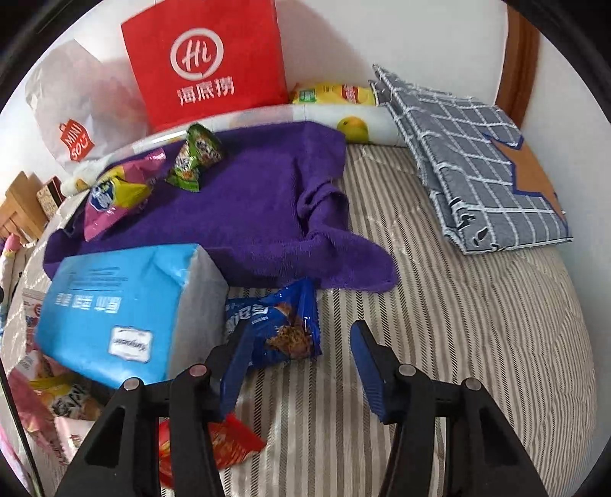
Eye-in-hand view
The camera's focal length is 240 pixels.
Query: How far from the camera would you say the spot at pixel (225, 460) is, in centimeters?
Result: approx. 8.4 cm
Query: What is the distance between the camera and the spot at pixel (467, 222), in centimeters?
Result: approx. 15.4 cm
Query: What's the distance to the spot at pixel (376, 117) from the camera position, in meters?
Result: approx. 0.251 m
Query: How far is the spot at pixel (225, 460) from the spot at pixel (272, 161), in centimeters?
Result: approx. 27.1 cm
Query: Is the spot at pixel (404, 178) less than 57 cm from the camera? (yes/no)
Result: yes
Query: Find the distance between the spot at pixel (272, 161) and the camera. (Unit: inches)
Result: approx. 9.8 in
